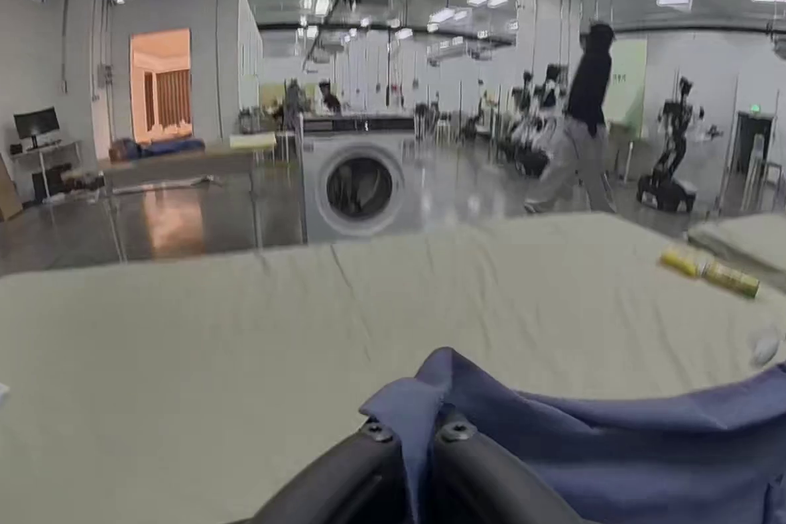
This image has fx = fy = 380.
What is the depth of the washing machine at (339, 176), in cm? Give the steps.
True size: about 56.6 cm
Opposite edges: (301, 179), (410, 172)
Size in the image = sqrt((410 - 301)^2 + (179 - 172)^2) = 109 px
Depth = focal length * true size / size in the image = 380 * 56.6 / 109 = 197.3 cm
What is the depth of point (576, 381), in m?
0.475
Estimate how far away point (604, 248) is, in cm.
93.2
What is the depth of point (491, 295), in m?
0.695
